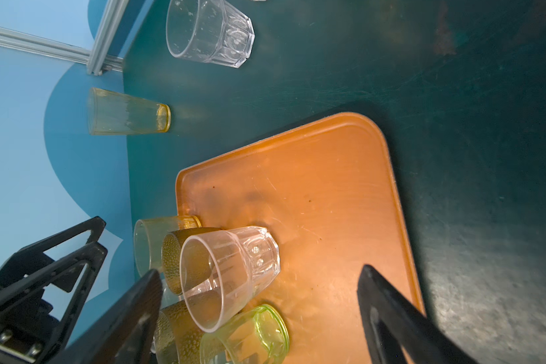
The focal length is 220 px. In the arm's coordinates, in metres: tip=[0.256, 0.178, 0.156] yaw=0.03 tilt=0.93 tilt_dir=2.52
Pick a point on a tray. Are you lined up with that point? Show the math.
Tray: pixel (330, 210)
Spot straight below the gripper: (373, 219)
Offset right in the image ≈ -0.038 m
Offset up in the image ≈ 0.001 m
Image right, in the arm's axes = (cos(yaw), sin(yaw)) = (cos(0.03), sin(0.03)) = (1.000, 0.030)
Image up, in the arm's axes = (-sin(yaw), cos(yaw)) = (-0.030, 1.000)
Move = offset right × image right + offset up × image up = -0.038 × (1.000, 0.030) + 0.001 × (-0.030, 1.000) = (-0.038, 0.000) m
Target = tip + move = (0.256, 0.178) + (-0.038, 0.000) = (0.218, 0.178) m
Length of the move = √((-0.038)² + 0.000²) = 0.038 m
Lined up (within 0.02 m)? 0.038 ≥ 0.02, so no
